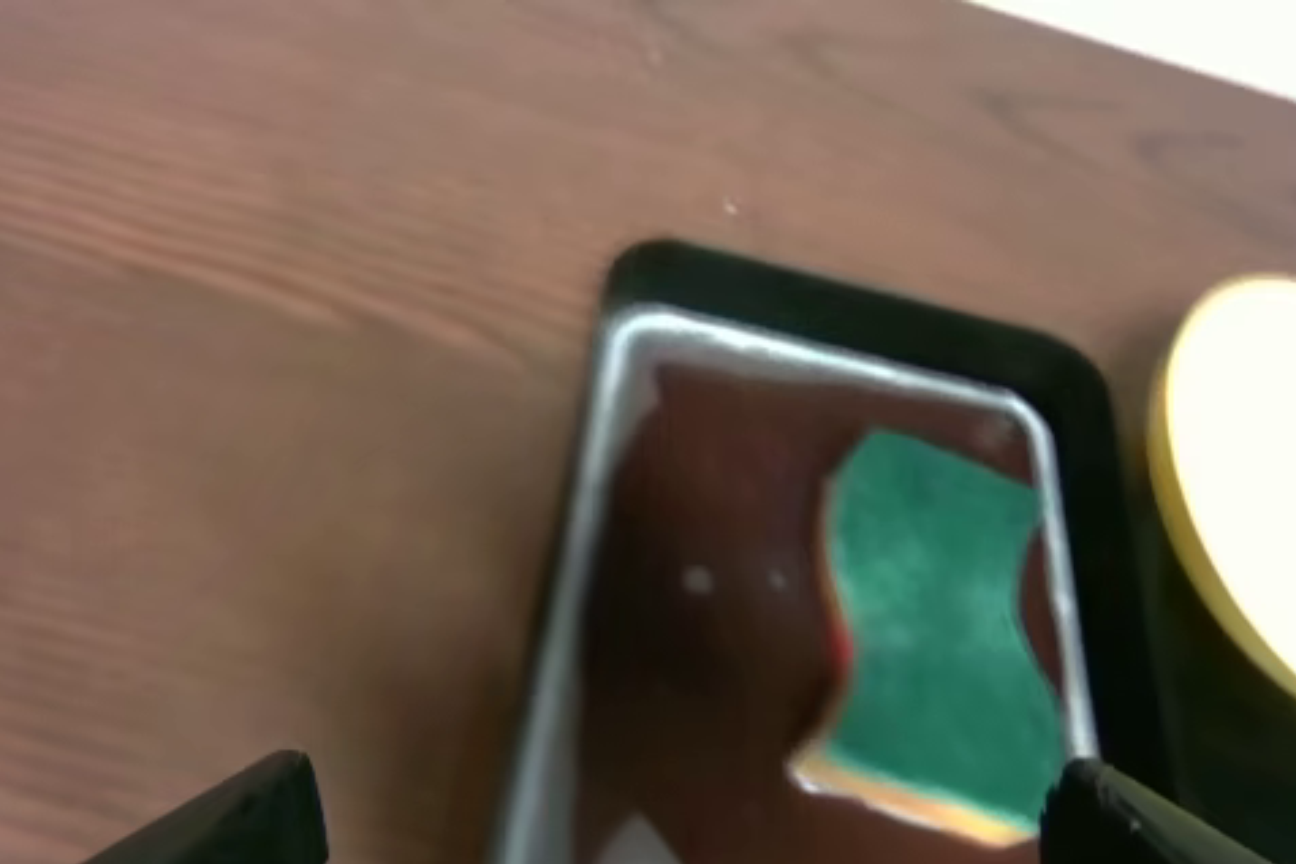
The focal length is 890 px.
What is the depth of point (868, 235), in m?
0.398
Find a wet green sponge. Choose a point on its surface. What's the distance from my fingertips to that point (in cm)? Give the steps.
Where the fingertips would meet: at (677, 803), depth ≈ 9.5 cm
Wet green sponge: at (936, 743), depth ≈ 25.8 cm
Ahead = object depth − fingertip depth = 25.8 − 9.5 = 16.3 cm
Right of the fingertips ≈ 7.4 cm
Down from the fingertips ≈ 4.0 cm
Straight-line distance = √(ahead² + right² + down²) = √(16.3² + 7.4² + 4.0²) = 18.3 cm
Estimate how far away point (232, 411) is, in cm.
28.2
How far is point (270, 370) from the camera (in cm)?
29.3
